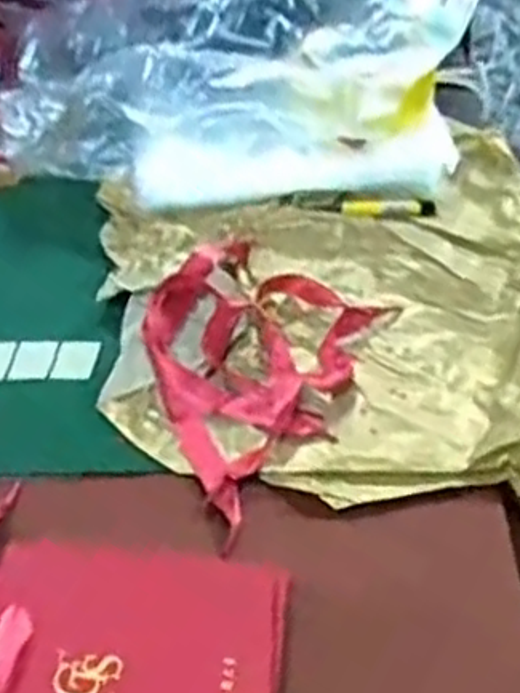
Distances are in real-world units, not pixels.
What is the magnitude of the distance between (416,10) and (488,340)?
15.07 inches

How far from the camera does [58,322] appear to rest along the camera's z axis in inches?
28.21

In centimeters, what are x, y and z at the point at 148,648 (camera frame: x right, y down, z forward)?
(-5.6, 14.9, 45.3)

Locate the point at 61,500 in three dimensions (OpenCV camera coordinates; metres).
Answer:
(-0.122, 0.095, 0.577)

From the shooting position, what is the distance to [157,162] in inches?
31.28

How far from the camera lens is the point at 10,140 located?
84.3 cm

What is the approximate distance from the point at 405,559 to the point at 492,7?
6.310 ft

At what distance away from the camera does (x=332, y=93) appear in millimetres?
751

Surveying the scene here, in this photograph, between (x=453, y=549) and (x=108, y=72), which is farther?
(x=108, y=72)

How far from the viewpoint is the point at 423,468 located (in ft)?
1.83

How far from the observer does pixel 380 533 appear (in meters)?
0.53

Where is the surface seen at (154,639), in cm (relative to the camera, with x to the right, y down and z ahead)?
(-5.3, 14.6, 45.8)

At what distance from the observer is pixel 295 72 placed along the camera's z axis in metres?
0.76

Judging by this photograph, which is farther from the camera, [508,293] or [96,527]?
[508,293]

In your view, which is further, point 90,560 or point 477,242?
point 477,242

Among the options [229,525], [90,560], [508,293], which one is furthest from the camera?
[508,293]

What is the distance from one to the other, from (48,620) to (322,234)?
0.39 m

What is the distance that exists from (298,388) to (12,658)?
253mm

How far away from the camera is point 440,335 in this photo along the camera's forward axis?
0.64 metres

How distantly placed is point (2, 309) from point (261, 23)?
345 millimetres

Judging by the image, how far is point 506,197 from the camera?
724 mm

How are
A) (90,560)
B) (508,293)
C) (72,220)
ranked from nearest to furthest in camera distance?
(90,560)
(508,293)
(72,220)

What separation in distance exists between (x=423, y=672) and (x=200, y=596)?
12.3 centimetres
